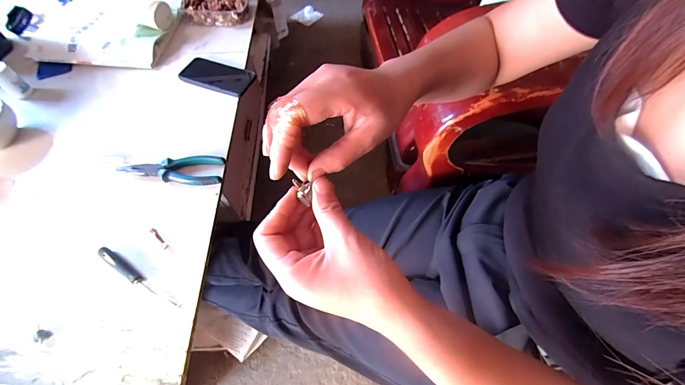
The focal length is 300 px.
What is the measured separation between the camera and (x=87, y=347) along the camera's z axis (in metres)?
0.390

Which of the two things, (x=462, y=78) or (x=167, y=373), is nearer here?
(x=462, y=78)

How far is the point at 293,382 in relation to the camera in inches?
29.49

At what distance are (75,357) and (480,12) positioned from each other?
2.797 ft

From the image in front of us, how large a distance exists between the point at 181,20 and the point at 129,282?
615mm

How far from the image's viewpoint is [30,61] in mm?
643

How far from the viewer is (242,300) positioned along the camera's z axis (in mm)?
616

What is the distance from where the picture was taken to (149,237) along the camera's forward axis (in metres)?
0.460

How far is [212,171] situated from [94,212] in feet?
0.627

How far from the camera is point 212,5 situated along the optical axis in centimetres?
71.0

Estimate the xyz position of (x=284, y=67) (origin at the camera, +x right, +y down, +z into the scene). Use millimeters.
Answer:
(-252, -545, 1301)

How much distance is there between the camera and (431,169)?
0.586 meters

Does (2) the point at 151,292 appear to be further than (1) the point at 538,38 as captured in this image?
Yes

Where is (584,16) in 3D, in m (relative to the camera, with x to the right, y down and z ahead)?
(0.213, -0.156, 0.264)

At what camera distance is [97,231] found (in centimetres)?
46.3

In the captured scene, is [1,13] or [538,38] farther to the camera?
[1,13]

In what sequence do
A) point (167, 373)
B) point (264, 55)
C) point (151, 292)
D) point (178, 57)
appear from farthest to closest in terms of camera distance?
1. point (264, 55)
2. point (178, 57)
3. point (151, 292)
4. point (167, 373)

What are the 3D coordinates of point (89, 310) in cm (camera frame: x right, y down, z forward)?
(-34.8, 16.2, 41.1)

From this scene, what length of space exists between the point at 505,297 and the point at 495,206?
5.26 inches

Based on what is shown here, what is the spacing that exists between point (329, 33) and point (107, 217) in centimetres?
132.0

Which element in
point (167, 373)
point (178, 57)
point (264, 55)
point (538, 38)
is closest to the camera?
point (538, 38)

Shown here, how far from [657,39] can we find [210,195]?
526 mm

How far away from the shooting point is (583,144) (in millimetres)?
218
